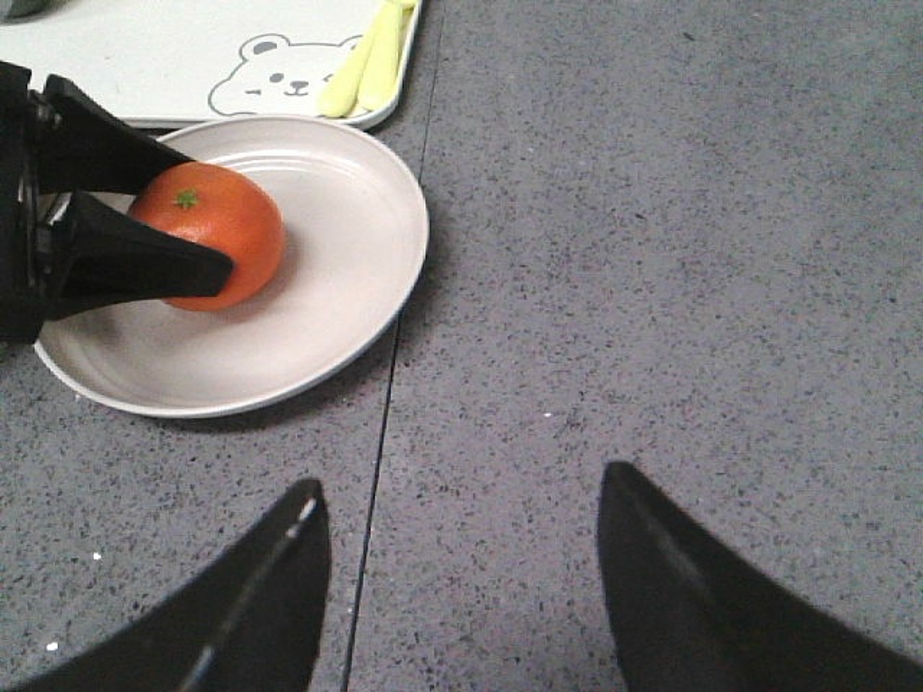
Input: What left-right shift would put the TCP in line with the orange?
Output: left 11.4 cm
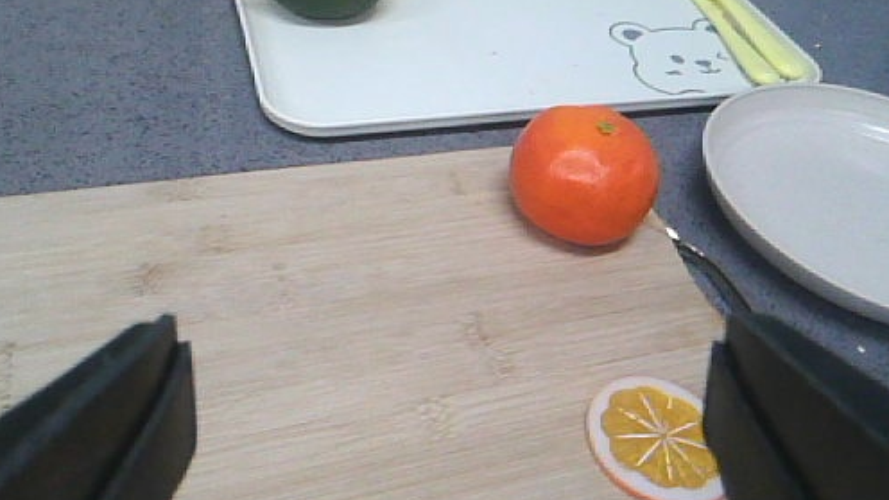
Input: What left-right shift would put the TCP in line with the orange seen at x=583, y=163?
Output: right 6.4 cm
